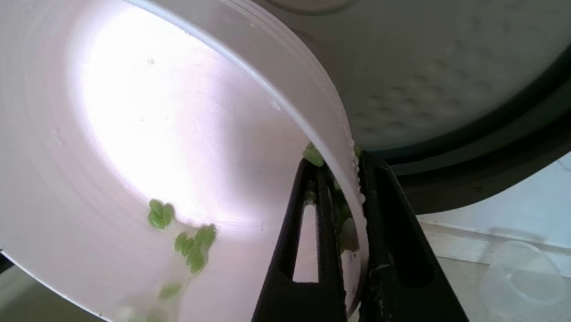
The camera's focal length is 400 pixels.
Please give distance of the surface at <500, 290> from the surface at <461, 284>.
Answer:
I get 2.1 inches.
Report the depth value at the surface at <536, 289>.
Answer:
Its depth is about 19.0 inches.
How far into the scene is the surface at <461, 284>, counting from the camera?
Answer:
Close to 19.1 inches.
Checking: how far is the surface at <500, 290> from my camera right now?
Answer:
Estimated at 19.2 inches.
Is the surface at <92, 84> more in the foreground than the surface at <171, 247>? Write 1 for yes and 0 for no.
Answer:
1
